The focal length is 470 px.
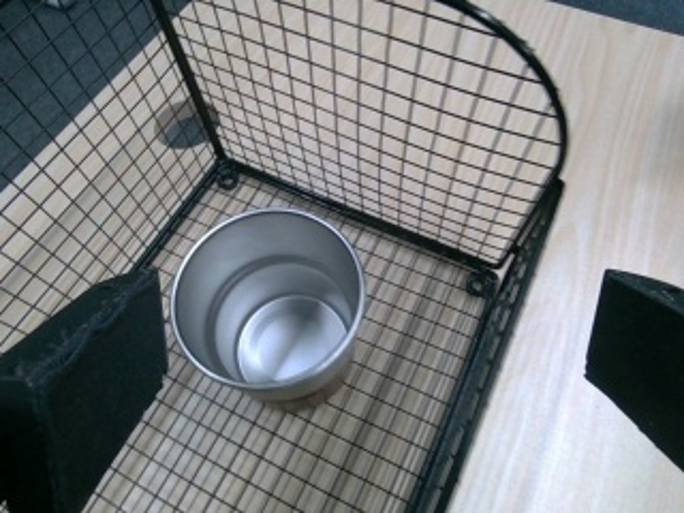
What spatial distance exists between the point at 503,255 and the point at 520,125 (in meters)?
0.130

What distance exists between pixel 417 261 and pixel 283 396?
0.136 meters

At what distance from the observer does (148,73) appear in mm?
383

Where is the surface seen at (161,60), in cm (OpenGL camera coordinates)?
(-15.3, 16.5, -38.8)

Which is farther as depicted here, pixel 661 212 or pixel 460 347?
pixel 661 212

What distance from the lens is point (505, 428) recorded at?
0.810 ft

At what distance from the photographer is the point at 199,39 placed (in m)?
0.396

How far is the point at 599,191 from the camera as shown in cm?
31.2

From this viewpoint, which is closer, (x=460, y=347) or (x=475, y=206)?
(x=460, y=347)

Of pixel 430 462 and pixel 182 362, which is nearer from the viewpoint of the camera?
pixel 430 462

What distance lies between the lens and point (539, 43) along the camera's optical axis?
378 millimetres

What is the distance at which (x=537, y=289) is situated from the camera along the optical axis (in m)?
0.282

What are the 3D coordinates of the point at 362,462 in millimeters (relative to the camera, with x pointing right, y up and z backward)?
(11, -107, -240)

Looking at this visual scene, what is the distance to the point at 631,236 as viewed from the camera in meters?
0.296

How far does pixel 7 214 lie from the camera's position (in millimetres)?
318

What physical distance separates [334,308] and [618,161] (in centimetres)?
22.6

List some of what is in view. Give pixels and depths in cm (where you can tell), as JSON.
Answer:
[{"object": "black wire basket", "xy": [511, 278]}, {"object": "stainless steel cup", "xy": [268, 306], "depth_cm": 26.4}]

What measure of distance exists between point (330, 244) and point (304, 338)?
3.12 inches
